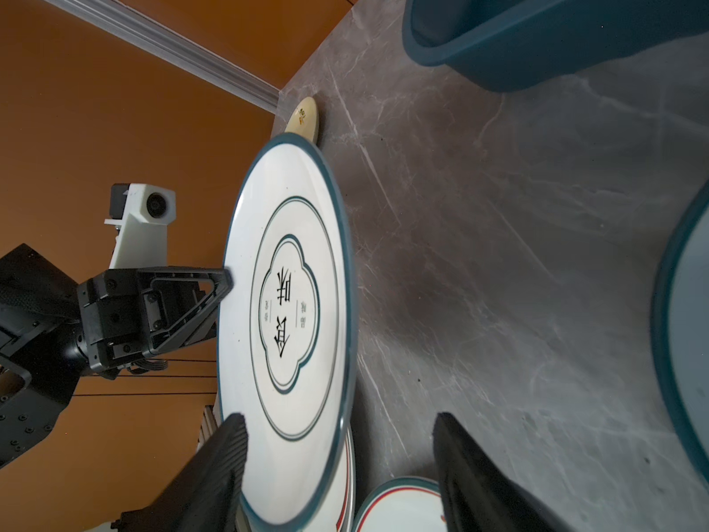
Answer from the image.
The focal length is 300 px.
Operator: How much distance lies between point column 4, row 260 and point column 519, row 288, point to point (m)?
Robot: 0.382
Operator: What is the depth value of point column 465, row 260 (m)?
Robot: 0.206
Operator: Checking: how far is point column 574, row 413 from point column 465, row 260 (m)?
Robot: 0.094
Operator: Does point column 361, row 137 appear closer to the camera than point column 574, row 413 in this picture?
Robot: No.
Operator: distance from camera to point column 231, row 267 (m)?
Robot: 0.226
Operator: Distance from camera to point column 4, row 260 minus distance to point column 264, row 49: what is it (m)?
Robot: -0.358
